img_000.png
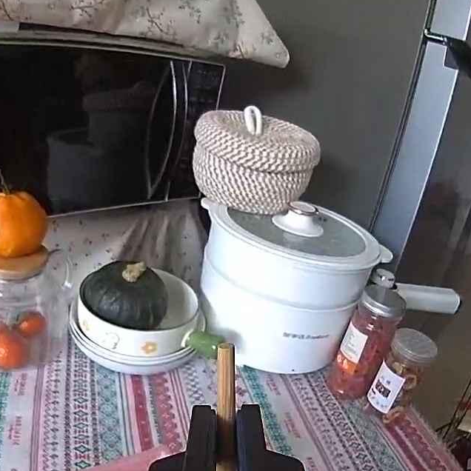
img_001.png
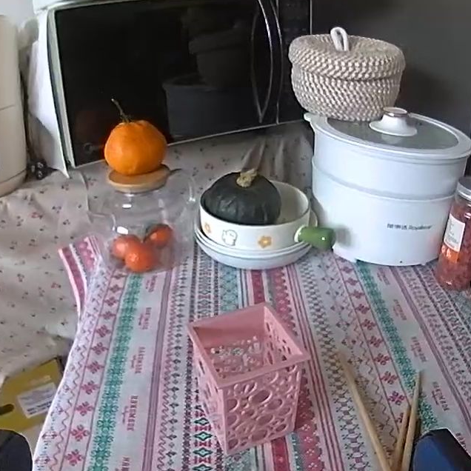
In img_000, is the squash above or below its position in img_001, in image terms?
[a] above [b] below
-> b
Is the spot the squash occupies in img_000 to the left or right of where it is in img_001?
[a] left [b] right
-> a
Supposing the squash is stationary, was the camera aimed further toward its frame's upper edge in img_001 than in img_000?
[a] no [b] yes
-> a
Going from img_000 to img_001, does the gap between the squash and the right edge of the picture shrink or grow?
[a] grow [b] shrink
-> b
